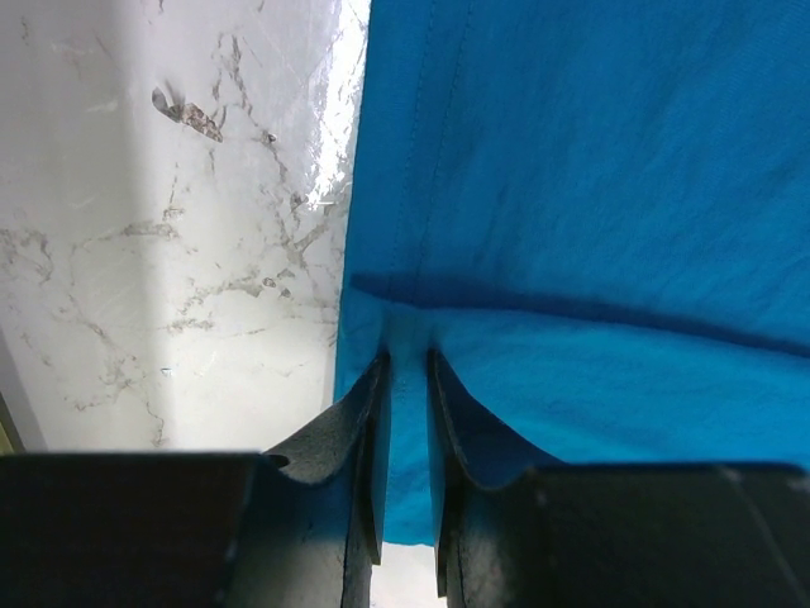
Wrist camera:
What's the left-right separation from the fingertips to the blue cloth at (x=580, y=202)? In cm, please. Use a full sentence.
The sideways correction needed to align the end effector with the blue cloth at (x=580, y=202) is 4.1cm to the right.
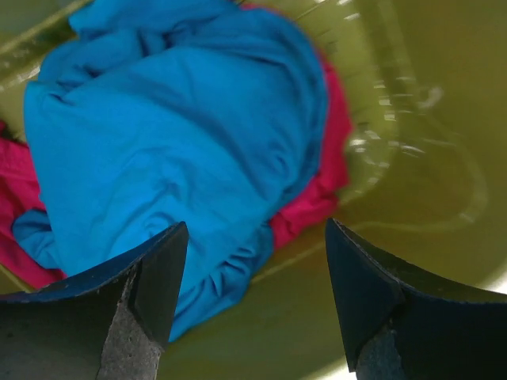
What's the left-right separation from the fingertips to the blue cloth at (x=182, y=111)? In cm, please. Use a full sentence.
The sideways correction needed to align the end effector with the blue cloth at (x=182, y=111) is 4.6cm to the left.
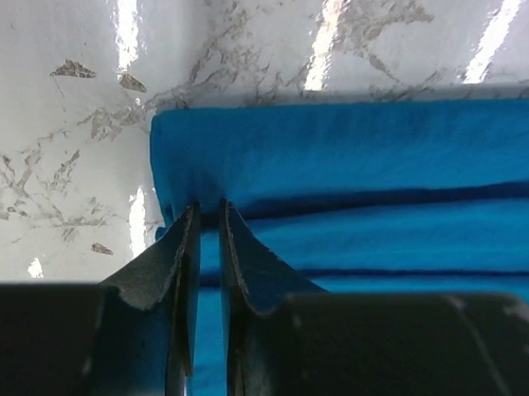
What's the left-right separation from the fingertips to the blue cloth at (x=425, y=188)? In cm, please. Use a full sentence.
The sideways correction needed to align the end effector with the blue cloth at (x=425, y=188) is 8.2cm to the right.
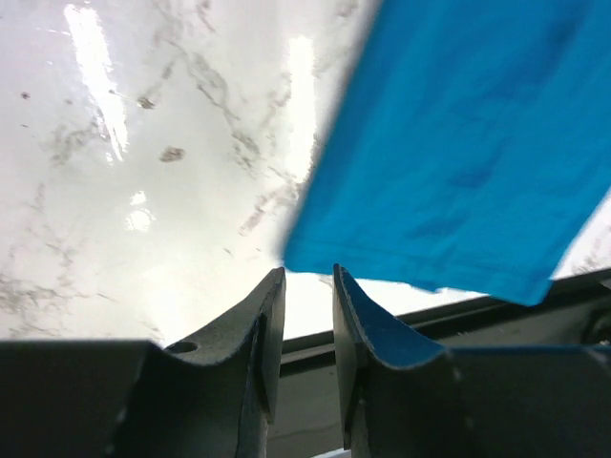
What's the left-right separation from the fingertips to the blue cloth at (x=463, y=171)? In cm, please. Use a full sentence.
The sideways correction needed to align the end effector with the blue cloth at (x=463, y=171) is 9.4cm to the right.
